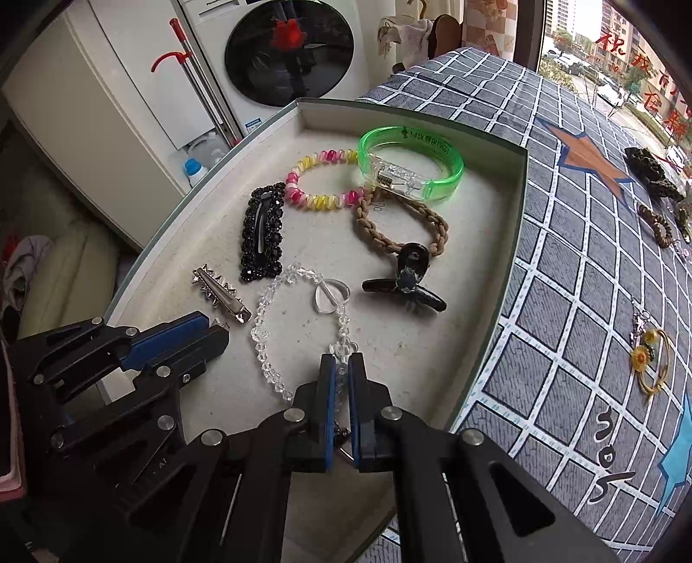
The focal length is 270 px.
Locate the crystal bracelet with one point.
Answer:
(264, 329)

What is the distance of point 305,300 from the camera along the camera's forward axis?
148 millimetres

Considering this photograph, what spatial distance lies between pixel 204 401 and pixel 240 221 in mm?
131

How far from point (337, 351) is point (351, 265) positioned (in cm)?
5.0

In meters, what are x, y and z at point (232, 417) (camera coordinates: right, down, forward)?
(-0.060, 0.068, 0.129)

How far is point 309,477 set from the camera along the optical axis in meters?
0.11

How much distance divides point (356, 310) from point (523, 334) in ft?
0.32

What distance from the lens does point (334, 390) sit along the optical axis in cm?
9.5

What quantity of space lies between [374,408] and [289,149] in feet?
0.74

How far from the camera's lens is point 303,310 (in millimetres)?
147

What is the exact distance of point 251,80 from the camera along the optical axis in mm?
700

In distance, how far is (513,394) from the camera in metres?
0.11

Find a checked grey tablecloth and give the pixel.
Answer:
(584, 260)

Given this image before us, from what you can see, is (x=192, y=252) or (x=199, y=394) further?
(x=192, y=252)

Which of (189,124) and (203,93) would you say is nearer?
(203,93)

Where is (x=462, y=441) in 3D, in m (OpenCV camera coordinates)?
(0.035, 0.042, 0.062)

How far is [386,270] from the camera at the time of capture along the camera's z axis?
0.15 metres

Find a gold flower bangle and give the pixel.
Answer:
(651, 360)

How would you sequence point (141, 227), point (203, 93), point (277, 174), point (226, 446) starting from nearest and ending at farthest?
point (226, 446) < point (277, 174) < point (203, 93) < point (141, 227)

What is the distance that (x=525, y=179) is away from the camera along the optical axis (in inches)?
4.91
